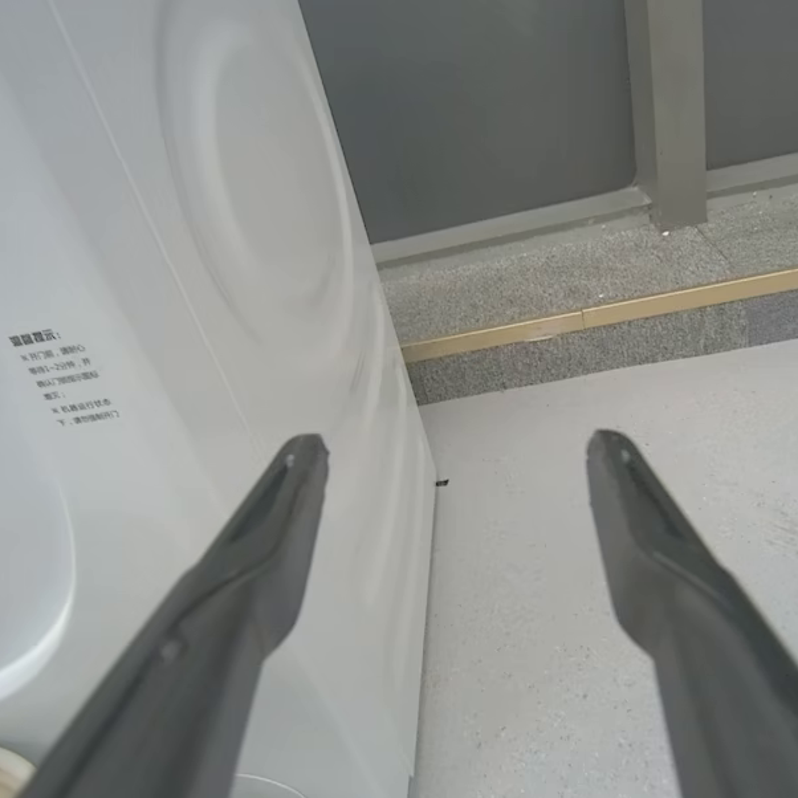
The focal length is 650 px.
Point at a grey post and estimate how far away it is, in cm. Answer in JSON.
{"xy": [676, 82], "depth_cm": 98.4}
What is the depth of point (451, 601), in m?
0.690
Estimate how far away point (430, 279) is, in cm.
114.7
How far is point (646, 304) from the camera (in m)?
0.950
